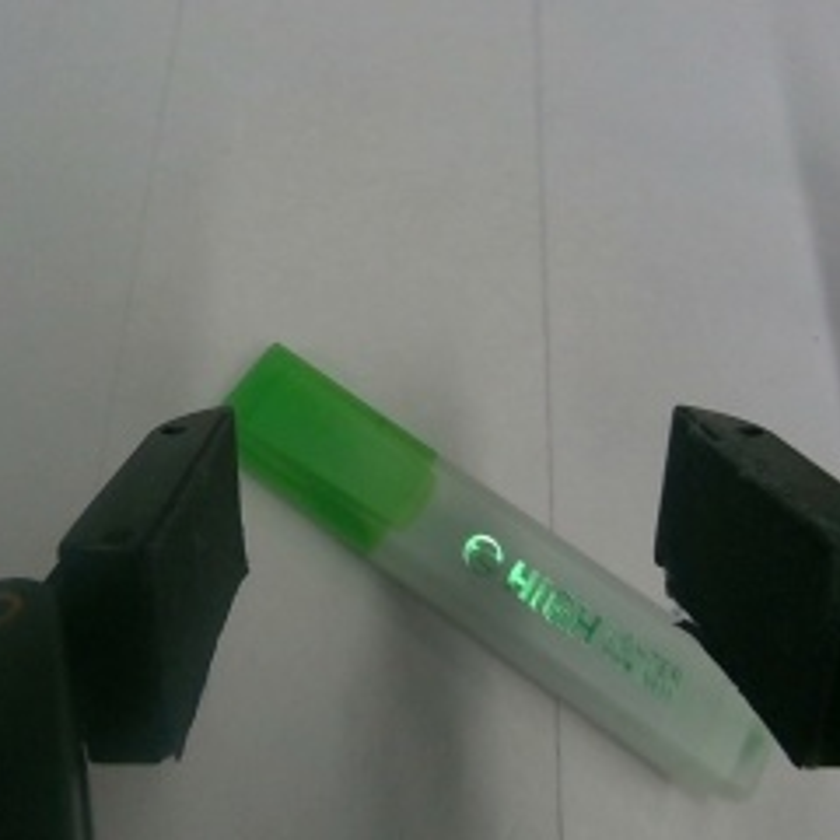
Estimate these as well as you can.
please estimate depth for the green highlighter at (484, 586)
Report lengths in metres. 0.140 metres
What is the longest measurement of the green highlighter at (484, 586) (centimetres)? 11.8 centimetres
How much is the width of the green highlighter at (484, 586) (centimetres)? 2.3 centimetres
